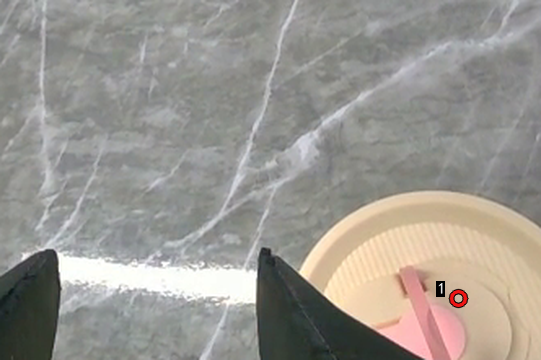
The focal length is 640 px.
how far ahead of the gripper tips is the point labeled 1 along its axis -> 4.5cm
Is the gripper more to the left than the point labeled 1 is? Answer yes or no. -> yes
